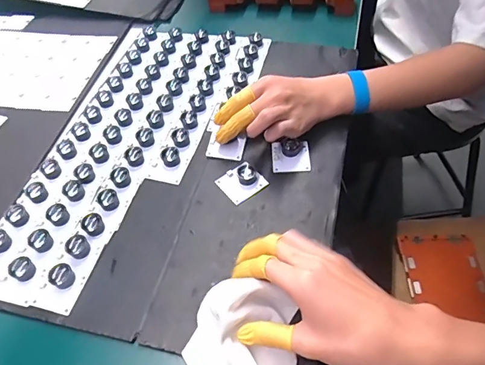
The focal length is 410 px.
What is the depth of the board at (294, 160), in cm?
49.1
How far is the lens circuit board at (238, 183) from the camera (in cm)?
47.4
